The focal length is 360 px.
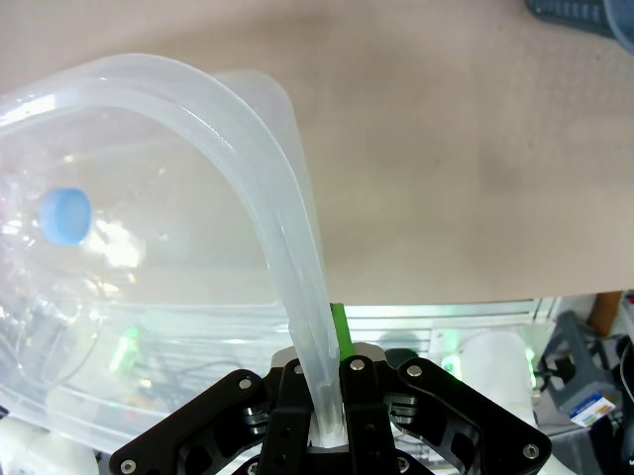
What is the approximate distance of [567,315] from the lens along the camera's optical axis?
1476 mm

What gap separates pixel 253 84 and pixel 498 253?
27.4 centimetres

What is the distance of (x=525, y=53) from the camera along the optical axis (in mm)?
219

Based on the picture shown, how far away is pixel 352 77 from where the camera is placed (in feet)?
0.827

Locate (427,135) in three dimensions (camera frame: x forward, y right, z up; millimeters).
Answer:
(270, 88, 88)

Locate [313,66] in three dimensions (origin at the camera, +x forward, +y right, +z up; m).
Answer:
(0.250, -0.003, 0.134)

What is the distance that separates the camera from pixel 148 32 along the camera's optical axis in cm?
24.0

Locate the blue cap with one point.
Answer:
(65, 216)

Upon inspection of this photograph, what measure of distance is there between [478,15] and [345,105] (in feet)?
0.421

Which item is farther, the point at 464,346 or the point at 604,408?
the point at 604,408

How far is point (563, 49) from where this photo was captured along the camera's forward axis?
8.22 inches

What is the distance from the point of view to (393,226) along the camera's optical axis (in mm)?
322

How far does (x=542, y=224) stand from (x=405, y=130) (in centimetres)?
16.6

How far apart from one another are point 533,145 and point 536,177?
0.031 m

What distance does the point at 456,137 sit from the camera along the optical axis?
0.878 ft

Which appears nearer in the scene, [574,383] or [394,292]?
[394,292]

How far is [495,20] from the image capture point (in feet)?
0.684

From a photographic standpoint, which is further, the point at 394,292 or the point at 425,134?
the point at 394,292
